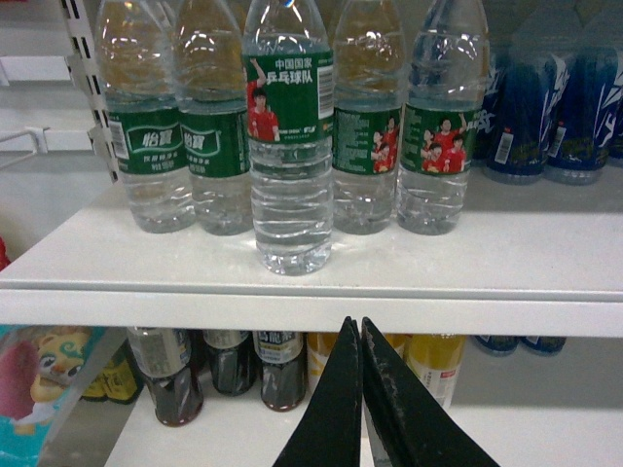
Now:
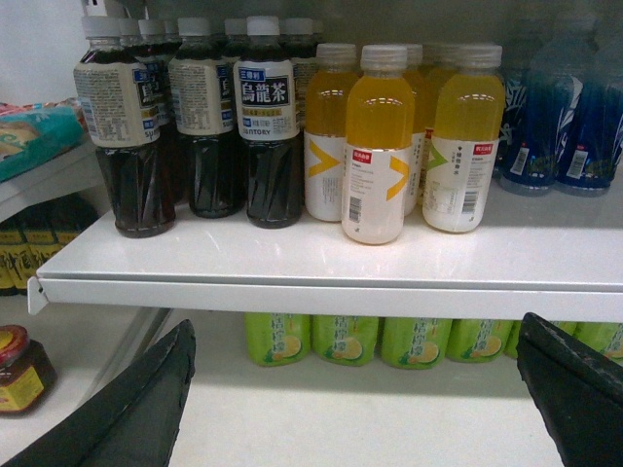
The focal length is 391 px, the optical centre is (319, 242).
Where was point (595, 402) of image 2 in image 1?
on the gripper
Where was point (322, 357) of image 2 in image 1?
out of view
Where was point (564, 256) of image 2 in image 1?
[511, 450]
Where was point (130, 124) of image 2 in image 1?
[172, 362]
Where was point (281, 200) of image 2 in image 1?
[289, 396]
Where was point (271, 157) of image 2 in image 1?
[281, 373]
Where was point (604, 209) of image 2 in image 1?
[552, 377]
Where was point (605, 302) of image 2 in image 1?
out of view
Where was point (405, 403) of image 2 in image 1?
out of view
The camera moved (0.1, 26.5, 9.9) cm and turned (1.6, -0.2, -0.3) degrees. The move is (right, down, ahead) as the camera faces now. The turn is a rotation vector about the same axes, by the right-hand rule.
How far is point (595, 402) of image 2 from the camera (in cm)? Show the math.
Match in image 1: it moves with the camera, so can't triangulate
Estimated depth ≈ 7.2 cm
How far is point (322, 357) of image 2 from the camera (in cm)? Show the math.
Match in image 1: out of view, so can't triangulate
Estimated depth ≈ 59.0 cm
